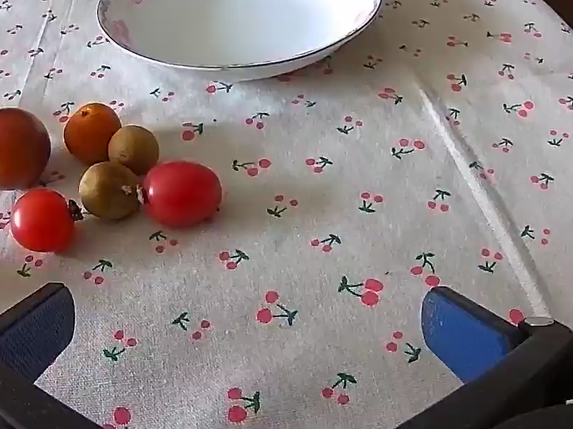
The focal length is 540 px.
Question: For my lab report, what is the width of the dark red tomato at [180, 193]?
(a) 3.4 centimetres (b) 6.1 centimetres
Answer: a

Question: closer one? the white floral plate / the dark red tomato at [180, 193]
(a) the white floral plate (b) the dark red tomato
Answer: b

